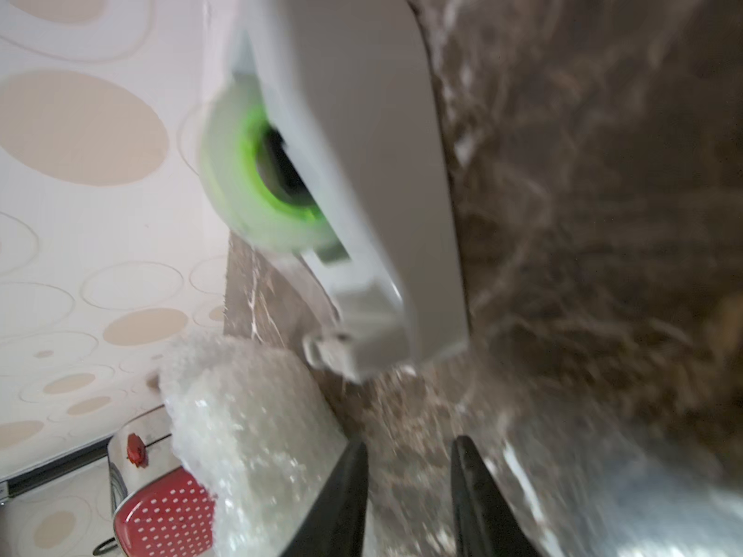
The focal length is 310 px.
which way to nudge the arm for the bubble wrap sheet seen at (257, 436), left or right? Left
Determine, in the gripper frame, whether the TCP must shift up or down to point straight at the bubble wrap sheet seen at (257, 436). Down
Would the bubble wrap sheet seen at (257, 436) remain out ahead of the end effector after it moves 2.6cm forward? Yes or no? Yes
